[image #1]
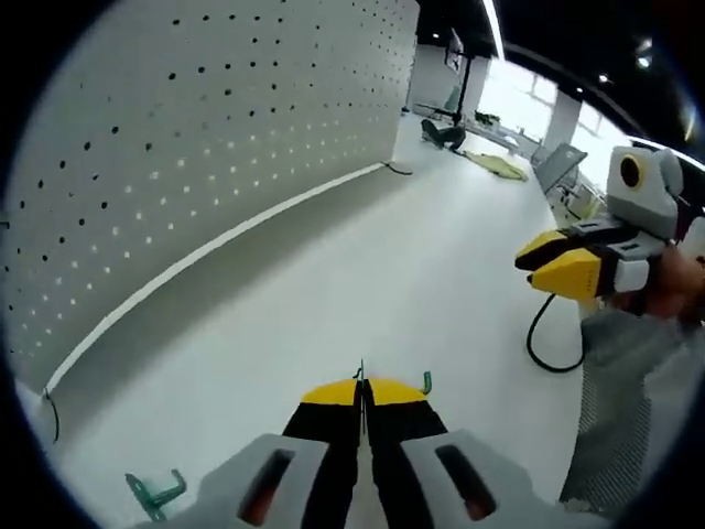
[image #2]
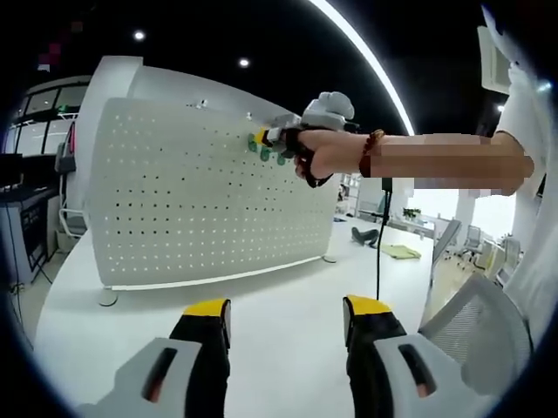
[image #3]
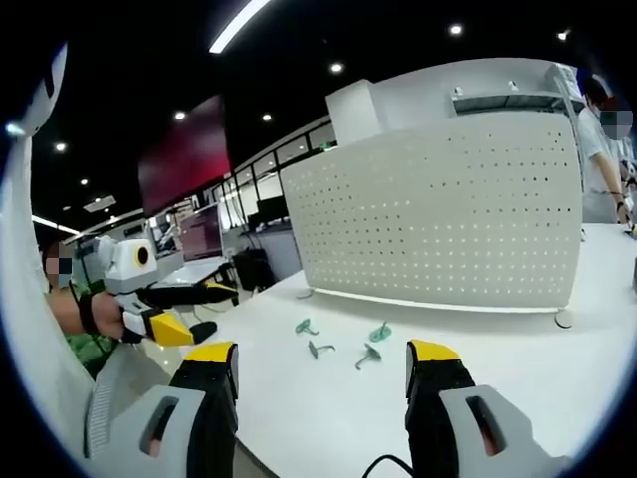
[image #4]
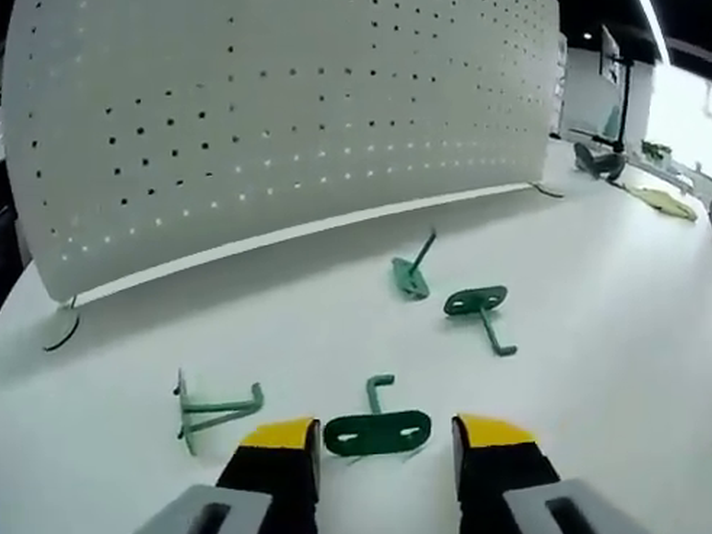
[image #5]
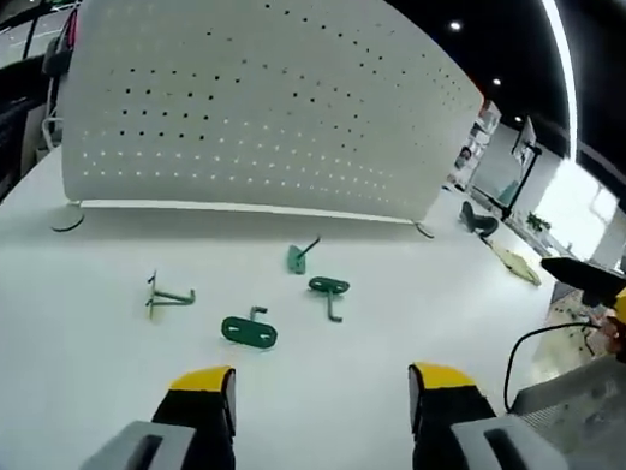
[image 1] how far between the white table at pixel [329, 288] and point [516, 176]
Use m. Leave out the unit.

0.781

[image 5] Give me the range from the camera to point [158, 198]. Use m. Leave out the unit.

0.291

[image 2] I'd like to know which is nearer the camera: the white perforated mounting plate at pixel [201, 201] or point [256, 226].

white perforated mounting plate at pixel [201, 201]

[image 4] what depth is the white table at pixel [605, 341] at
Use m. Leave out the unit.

0.156

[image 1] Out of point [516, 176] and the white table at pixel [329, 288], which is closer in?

white table at pixel [329, 288]

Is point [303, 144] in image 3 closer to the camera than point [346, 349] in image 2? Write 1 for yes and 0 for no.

0

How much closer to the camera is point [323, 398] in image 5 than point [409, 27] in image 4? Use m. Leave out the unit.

0.065

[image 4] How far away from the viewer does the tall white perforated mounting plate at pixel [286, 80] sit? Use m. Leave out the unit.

0.216

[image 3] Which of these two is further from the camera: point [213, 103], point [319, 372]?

point [213, 103]

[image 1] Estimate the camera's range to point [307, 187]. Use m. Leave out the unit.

0.293

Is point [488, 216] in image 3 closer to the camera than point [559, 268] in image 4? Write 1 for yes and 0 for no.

0

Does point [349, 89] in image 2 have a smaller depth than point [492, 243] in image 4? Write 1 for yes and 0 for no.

0

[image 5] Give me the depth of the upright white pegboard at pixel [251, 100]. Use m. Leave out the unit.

0.273

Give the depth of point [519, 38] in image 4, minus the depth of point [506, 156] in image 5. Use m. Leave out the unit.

-3.404

